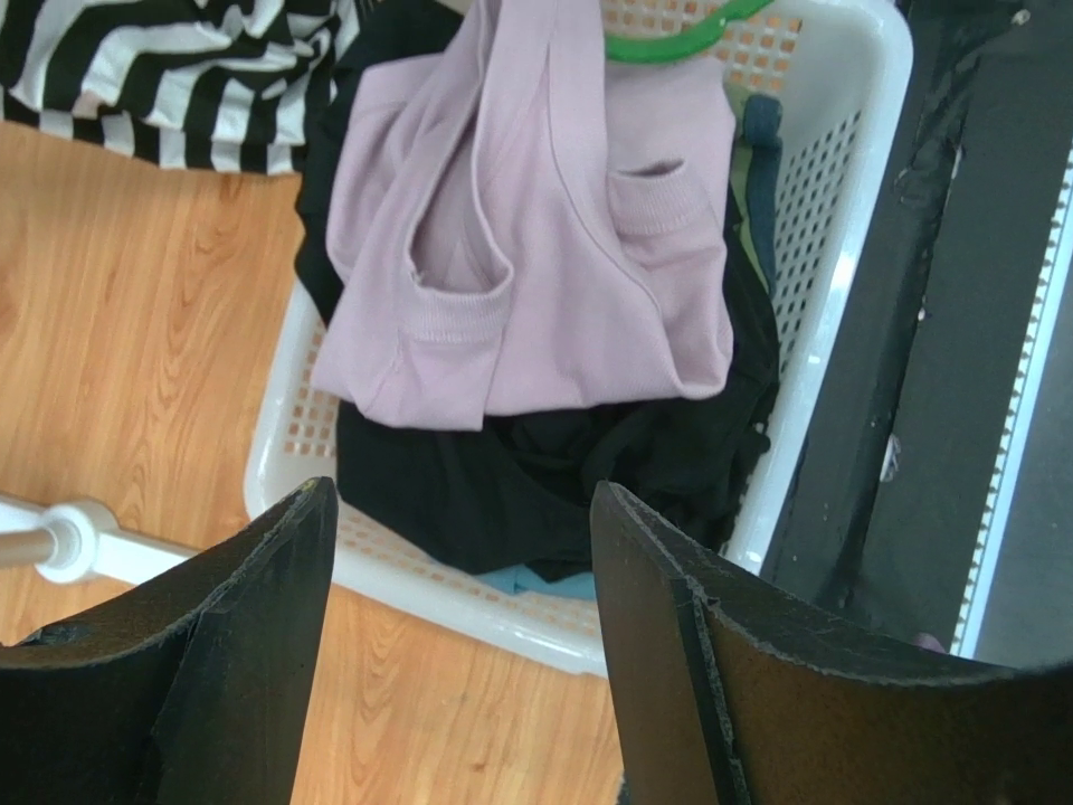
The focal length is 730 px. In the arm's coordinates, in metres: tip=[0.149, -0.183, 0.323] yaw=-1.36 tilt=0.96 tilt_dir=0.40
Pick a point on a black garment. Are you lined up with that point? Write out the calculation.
Black garment: pixel (484, 493)
Where the gripper would land if lowered straight down: (575, 473)
Gap right in the image ≈ -0.043 m
Gap up in the image ≈ -0.010 m
Image right, in the arm's axes = (cos(yaw), sin(yaw)) = (cos(-1.36), sin(-1.36)) = (0.209, -0.978)
Image up, in the arm's axes = (-sin(yaw), cos(yaw)) = (0.978, 0.209)
Move = gap right × image right + gap up × image up = -0.043 × (0.209, -0.978) + (-0.010) × (0.978, 0.209) = (-0.019, 0.040) m
New position = tip + move = (0.149, -0.183) + (-0.019, 0.040) = (0.130, -0.143) m
Distance to move = √((-0.019)² + 0.040²) = 0.044 m
Lined up (within 0.02 m)? 0.044 ≥ 0.02, so no
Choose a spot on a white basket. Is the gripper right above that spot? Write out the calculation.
White basket: pixel (822, 51)
Where the gripper would land if lowered straight down: (575, 473)
Gap right in the image ≈ 0.119 m
Gap up in the image ≈ 0.212 m
Image right, in the arm's axes = (cos(yaw), sin(yaw)) = (cos(-1.36), sin(-1.36)) = (0.209, -0.978)
Image up, in the arm's axes = (-sin(yaw), cos(yaw)) = (0.978, 0.209)
Move = gap right × image right + gap up × image up = 0.119 × (0.209, -0.978) + 0.212 × (0.978, 0.209) = (0.232, -0.072) m
New position = tip + move = (0.149, -0.183) + (0.232, -0.072) = (0.381, -0.255) m
Distance to move = √(0.232² + (-0.072)²) = 0.243 m
Lined up (within 0.02 m)? 0.243 ≥ 0.02, so no
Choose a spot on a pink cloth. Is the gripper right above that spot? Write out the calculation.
Pink cloth: pixel (529, 208)
Where the gripper would land if lowered straight down: (575, 473)
Gap right in the image ≈ -0.014 m
Gap up in the image ≈ 0.113 m
Image right, in the arm's axes = (cos(yaw), sin(yaw)) = (cos(-1.36), sin(-1.36)) = (0.209, -0.978)
Image up, in the arm's axes = (-sin(yaw), cos(yaw)) = (0.978, 0.209)
Move = gap right × image right + gap up × image up = -0.014 × (0.209, -0.978) + 0.113 × (0.978, 0.209) = (0.108, 0.037) m
New position = tip + move = (0.149, -0.183) + (0.108, 0.037) = (0.257, -0.146) m
Distance to move = √(0.108² + 0.037²) = 0.114 m
Lined up (within 0.02 m)? 0.114 ≥ 0.02, so no
